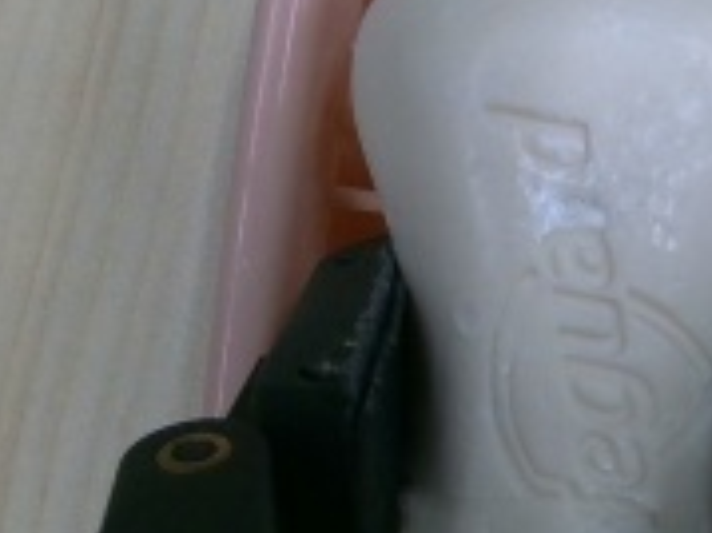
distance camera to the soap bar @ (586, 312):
7.2 cm
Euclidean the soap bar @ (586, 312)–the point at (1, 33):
12.0 cm
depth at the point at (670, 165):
7.1 cm
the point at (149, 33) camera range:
14.8 cm
